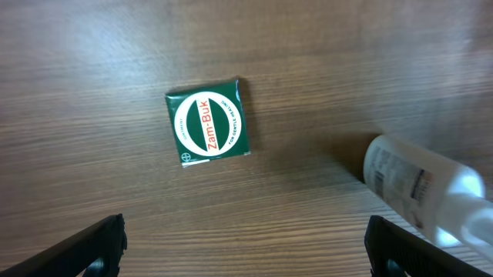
- What's the grasp width for the dark green box?
- 61 mm.
- How far does the bottle lie from the point of view of this shot?
- 172 mm.
- Compute the norm of the vector from the bottle at pixel (428, 187) to the dark green box at pixel (204, 107).
- 176 mm.
